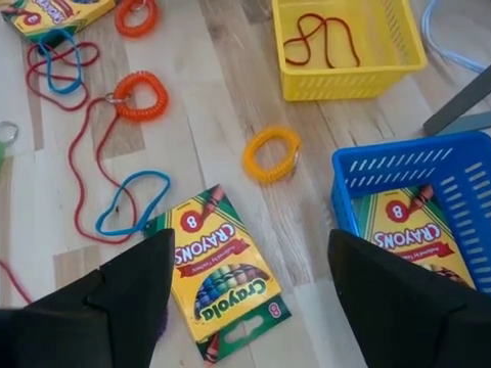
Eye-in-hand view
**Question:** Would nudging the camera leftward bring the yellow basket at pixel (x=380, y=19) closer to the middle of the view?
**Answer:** No.

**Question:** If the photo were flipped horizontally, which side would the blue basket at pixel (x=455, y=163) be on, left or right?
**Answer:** Left.

